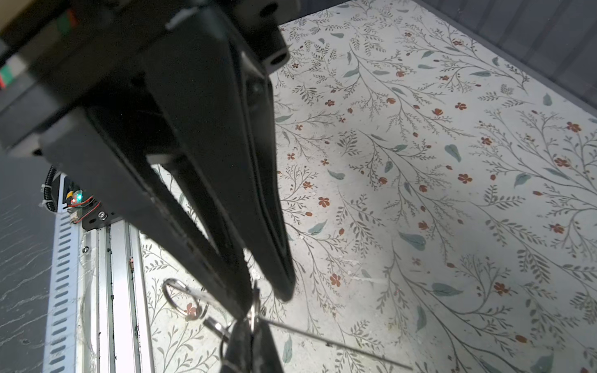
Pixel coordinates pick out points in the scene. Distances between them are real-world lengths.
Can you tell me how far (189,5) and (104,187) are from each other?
0.050 m

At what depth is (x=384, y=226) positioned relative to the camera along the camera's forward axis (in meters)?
0.397

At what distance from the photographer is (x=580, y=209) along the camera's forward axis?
415mm

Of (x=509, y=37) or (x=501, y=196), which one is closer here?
(x=501, y=196)

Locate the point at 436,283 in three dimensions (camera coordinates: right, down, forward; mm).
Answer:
(157, 106, 361)

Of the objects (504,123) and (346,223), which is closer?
(346,223)

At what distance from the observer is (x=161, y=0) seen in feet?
0.188

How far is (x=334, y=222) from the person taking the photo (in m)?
0.398

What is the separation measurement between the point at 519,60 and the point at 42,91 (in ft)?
2.483

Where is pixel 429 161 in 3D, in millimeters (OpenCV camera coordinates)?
(190, -36, 453)

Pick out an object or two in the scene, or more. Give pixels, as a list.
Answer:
- keyring (194, 313)

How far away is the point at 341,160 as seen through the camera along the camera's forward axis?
0.454 metres

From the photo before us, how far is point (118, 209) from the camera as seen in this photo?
72 millimetres

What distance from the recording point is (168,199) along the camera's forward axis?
0.077 metres

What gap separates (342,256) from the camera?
0.373 meters

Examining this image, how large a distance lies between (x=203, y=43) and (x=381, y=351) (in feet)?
1.128

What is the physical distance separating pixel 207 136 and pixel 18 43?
0.181 feet
